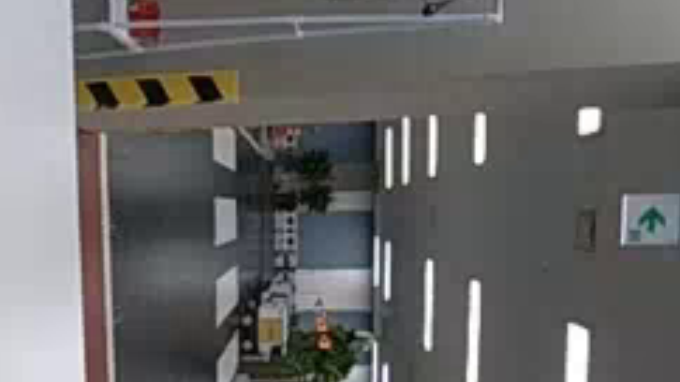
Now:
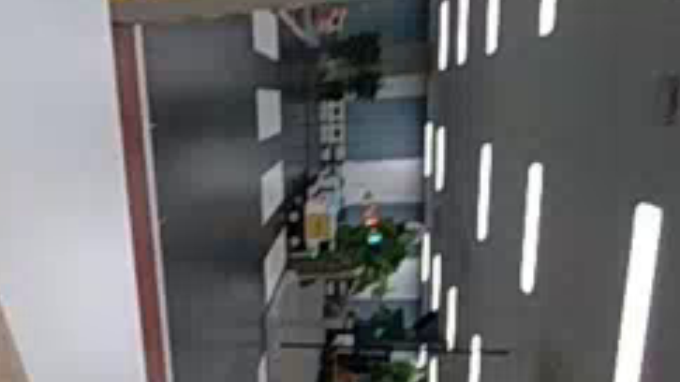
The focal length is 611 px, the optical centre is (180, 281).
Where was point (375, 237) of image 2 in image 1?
[325, 343]
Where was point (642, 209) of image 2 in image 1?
[571, 328]
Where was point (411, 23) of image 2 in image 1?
[360, 145]
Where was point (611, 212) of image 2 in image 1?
[545, 329]
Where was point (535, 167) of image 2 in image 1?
[474, 283]
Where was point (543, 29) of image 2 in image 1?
[477, 159]
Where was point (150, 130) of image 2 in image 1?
[109, 231]
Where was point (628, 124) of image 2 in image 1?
[555, 249]
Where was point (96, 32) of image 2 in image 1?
[62, 153]
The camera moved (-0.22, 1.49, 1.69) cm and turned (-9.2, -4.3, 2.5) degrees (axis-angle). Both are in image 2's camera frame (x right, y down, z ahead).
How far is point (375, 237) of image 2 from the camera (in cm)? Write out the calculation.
Same point in image 1: (325, 343)
Lens distortion: small
With the camera's turn undone = (325, 343) rotated by (9.2, 4.3, -2.5) degrees = (375, 237)
Shift in x = 375 - 375 = 0 px, too small to triangulate
Depth ≈ 985.4 cm
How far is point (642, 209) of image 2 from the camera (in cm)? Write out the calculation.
Same point in image 1: (571, 328)
Lens distortion: small
With the camera's turn undone = (571, 328) rotated by (9.2, 4.3, -2.5) degrees = (640, 210)
Shift in x = 640 - 642 = -2 px, too small to triangulate
Depth ≈ 368.0 cm
